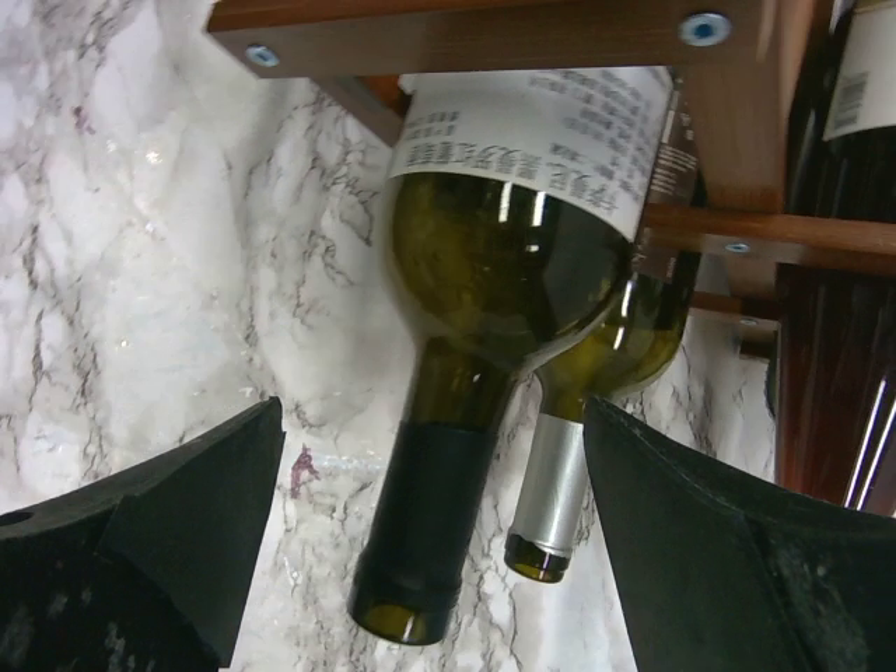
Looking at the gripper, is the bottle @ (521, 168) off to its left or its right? Right
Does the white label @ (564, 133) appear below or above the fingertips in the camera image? Above
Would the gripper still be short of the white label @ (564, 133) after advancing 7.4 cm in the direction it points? No
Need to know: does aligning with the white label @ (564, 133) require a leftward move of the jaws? No
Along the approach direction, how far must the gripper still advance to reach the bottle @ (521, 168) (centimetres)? Approximately 2.9 cm
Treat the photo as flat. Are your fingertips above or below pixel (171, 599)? Above
